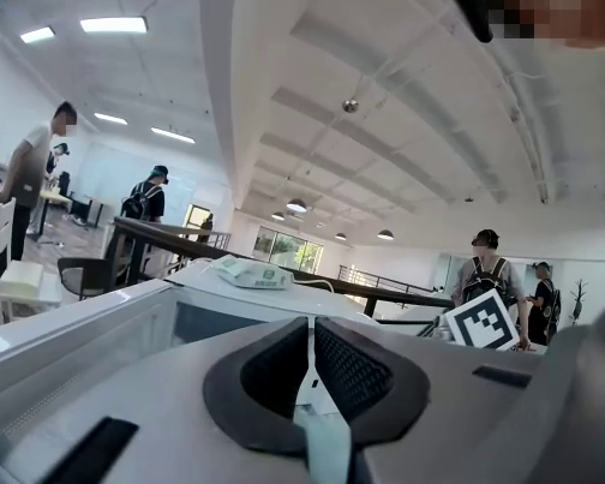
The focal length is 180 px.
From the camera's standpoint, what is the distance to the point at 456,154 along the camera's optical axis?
8.235 feet

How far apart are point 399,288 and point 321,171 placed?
468.8cm

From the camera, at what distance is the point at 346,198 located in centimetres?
623.6

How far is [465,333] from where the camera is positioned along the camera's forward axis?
0.457ft

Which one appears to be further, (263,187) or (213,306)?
(263,187)

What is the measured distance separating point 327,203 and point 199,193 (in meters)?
4.468

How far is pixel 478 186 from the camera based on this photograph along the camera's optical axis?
3225 mm

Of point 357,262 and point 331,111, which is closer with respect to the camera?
point 331,111

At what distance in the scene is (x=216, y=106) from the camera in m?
1.373

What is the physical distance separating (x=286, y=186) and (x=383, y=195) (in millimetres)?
3412

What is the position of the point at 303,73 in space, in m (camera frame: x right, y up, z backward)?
(-0.020, 2.678, -2.226)

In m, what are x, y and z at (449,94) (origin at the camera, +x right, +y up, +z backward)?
(2.040, 2.038, -1.605)

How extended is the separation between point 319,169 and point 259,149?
1.855 metres

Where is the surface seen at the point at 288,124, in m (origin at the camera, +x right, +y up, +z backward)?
(-0.336, 2.664, -3.635)

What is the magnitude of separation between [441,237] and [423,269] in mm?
1218

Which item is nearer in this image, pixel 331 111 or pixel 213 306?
pixel 213 306

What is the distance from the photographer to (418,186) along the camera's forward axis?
14.542ft

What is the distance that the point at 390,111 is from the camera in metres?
2.429

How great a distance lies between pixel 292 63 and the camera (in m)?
2.045

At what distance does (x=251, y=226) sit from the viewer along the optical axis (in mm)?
6523

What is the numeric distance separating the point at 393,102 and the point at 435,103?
664 mm

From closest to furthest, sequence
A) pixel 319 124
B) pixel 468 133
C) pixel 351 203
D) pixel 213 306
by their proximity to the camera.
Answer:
pixel 213 306 → pixel 468 133 → pixel 319 124 → pixel 351 203

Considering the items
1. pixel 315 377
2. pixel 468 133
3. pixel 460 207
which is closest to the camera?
pixel 315 377
